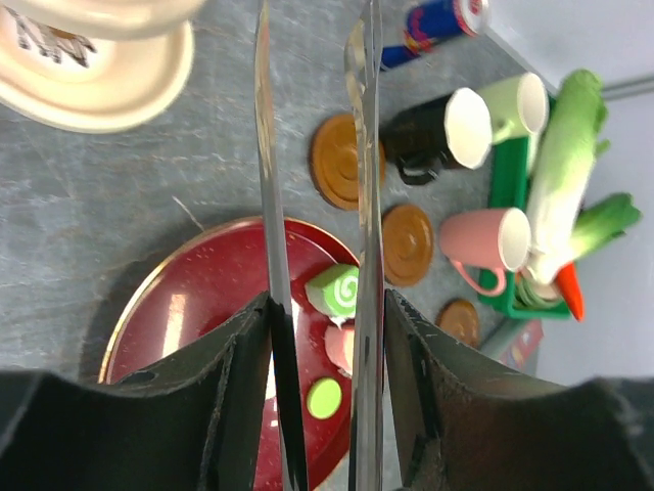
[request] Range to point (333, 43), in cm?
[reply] The depth is 45.0 cm.
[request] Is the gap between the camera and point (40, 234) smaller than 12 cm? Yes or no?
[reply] No.
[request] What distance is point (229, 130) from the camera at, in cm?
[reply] Depth: 37.7 cm.
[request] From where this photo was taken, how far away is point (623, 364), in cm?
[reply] Around 73.5 cm.
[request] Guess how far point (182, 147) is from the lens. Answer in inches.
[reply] 13.8 in from the camera.
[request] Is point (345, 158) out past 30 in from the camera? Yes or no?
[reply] No.
